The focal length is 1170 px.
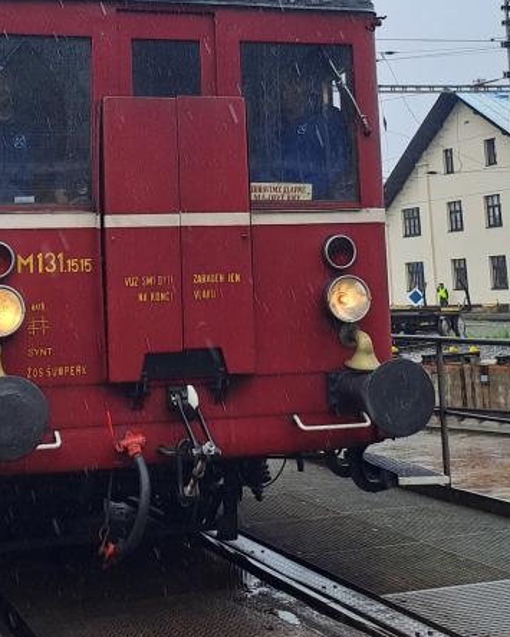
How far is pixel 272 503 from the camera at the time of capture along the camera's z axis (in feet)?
29.1

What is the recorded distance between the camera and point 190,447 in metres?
5.58

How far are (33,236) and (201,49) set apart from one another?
4.40 feet

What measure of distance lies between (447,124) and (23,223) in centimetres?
4137

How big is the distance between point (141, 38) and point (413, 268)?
1694 inches

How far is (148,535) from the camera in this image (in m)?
6.57

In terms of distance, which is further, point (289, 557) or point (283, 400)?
point (289, 557)

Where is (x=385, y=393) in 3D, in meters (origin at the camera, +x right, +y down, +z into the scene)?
(0.63, 0.35, 5.87)

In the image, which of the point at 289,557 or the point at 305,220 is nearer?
the point at 305,220

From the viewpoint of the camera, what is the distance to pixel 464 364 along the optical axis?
1809 centimetres

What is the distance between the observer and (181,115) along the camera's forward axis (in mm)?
5717

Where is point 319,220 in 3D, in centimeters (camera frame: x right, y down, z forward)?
(34, -51, 611)

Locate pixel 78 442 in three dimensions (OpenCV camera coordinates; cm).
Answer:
(-83, 57, 552)

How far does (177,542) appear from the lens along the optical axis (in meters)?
7.70

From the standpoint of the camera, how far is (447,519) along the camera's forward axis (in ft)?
26.9

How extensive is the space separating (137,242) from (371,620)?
6.98ft

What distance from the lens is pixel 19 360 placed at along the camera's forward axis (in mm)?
5436

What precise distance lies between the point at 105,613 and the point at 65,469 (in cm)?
107

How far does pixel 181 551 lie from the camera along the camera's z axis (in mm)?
7500

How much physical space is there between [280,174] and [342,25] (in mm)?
951
